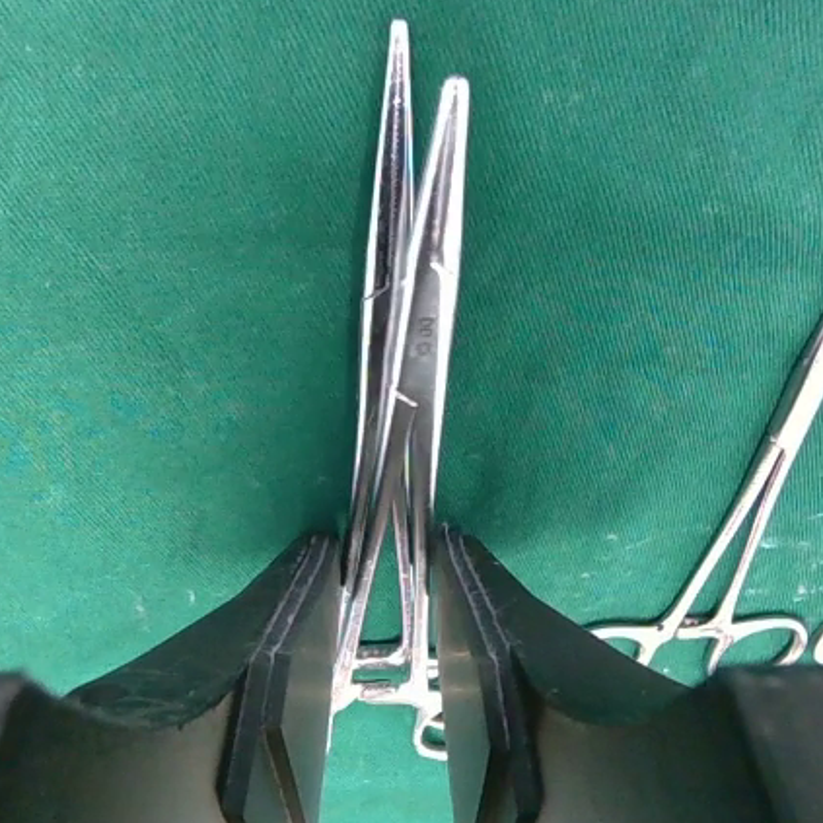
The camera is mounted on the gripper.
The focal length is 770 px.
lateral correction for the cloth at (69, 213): left by 0.04 metres
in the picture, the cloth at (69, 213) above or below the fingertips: above
